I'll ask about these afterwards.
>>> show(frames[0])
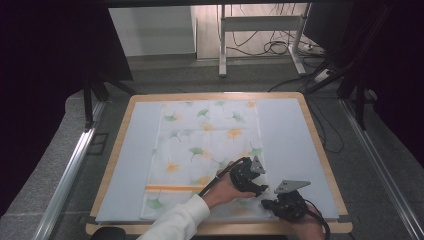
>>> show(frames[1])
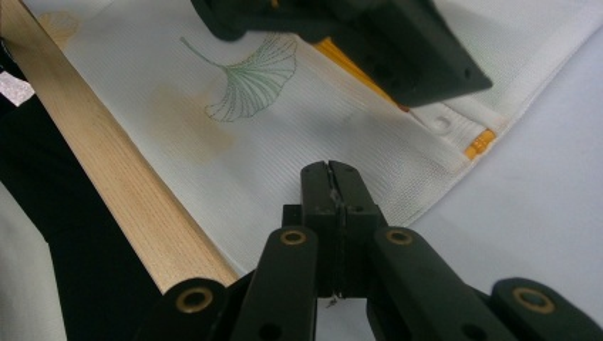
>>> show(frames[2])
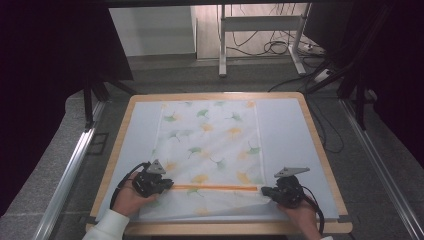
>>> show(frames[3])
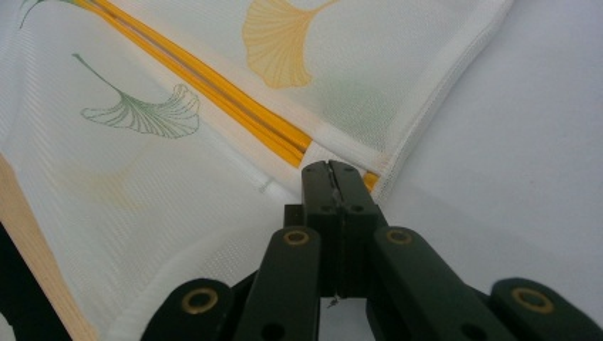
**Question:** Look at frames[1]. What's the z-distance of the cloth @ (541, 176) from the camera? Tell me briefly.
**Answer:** Roughly 0.102 m from the viewpoint.

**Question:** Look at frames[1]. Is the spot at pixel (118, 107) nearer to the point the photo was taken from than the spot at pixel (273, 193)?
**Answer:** no

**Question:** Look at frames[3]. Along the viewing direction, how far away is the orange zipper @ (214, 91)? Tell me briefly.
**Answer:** Roughly 0.126 m from the viewpoint.

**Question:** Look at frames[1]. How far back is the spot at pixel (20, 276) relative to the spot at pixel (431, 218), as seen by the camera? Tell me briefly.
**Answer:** The spot at pixel (20, 276) is 0.115 m farther back.

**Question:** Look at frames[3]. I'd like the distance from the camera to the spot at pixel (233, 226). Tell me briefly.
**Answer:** Looks like 0.102 m.

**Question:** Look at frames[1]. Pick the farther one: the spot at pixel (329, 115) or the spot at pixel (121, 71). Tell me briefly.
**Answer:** The spot at pixel (121, 71) sits farther back.

